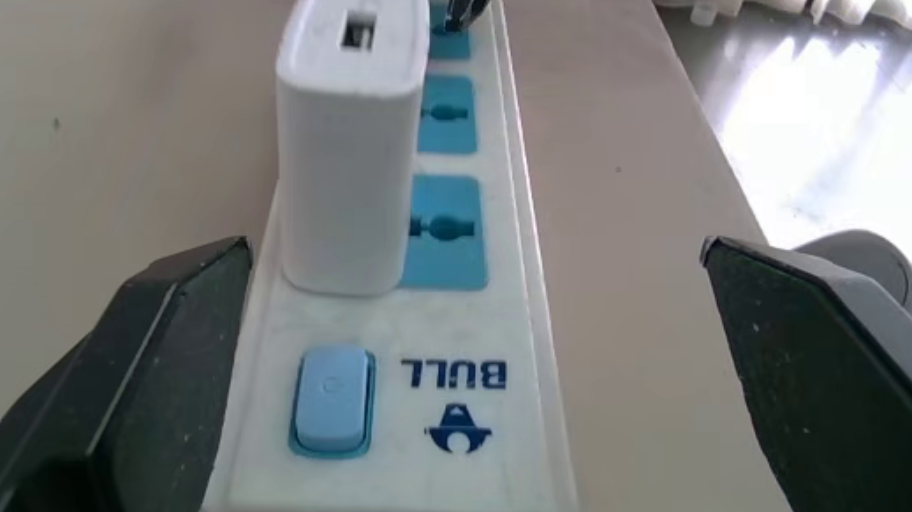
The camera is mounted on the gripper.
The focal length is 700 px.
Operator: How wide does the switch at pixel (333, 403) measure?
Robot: 1.3 cm
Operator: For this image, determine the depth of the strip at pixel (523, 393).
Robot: 12.0 cm
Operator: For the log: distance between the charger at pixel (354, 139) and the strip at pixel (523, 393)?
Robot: 5.3 cm
